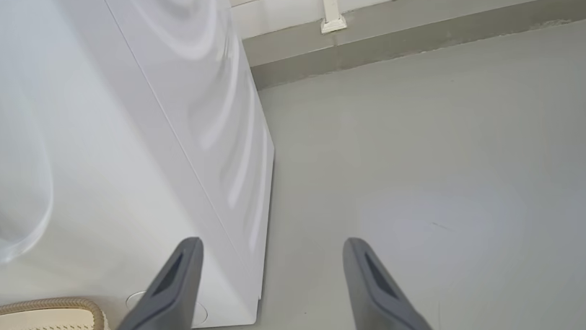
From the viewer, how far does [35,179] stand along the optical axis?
0.304m

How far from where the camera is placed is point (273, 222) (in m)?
0.611

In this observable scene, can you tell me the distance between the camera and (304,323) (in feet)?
1.494

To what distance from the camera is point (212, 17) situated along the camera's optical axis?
468 mm

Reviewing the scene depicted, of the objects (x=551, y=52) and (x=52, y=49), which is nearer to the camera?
(x=52, y=49)

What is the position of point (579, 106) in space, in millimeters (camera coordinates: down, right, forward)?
(-100, 496, 656)

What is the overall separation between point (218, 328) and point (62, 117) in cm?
35.3

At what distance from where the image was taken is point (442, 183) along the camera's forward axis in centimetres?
59.2

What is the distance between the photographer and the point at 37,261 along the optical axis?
0.367 m

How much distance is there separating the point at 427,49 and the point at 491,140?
0.395m

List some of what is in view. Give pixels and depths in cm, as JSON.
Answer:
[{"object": "white washing machine", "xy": [139, 111], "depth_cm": 26.6}]

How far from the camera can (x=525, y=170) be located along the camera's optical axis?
0.570m

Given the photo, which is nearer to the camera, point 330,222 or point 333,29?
point 330,222

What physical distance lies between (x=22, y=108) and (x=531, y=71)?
0.877 meters

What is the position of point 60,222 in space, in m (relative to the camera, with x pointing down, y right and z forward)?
(0.055, -0.223, 0.323)

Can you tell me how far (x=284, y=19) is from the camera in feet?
3.480

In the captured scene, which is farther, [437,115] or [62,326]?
[437,115]

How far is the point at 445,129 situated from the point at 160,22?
0.553 meters
